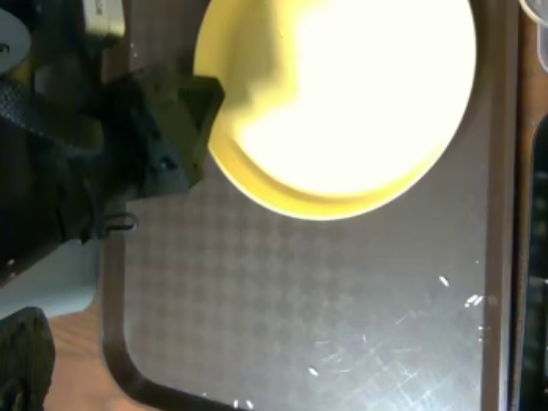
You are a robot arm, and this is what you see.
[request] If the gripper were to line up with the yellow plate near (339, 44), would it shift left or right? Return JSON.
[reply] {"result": "right"}
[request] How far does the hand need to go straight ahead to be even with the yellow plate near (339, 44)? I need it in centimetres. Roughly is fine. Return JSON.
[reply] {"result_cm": 25}
